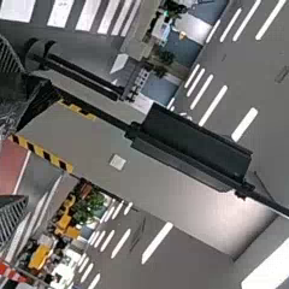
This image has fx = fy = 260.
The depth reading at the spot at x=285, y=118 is 3.29 metres.
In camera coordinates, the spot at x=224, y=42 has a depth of 9.17 metres.
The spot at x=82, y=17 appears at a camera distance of 2.93 metres.
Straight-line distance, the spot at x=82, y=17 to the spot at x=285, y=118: 2.68 metres.
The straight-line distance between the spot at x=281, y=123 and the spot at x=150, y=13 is 4.45 metres.
